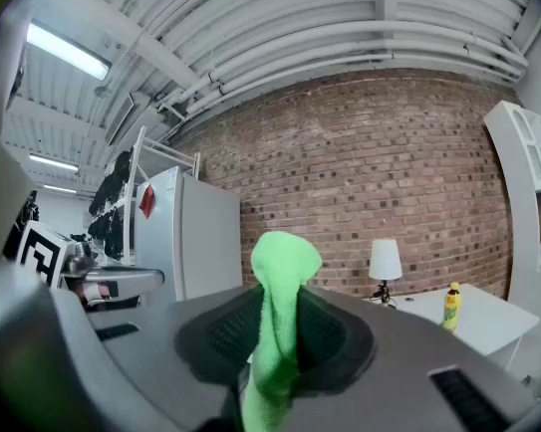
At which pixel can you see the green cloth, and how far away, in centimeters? (282, 256), 10.7 centimetres
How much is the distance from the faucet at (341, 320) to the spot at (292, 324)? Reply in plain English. I can't find the faucet in this picture.
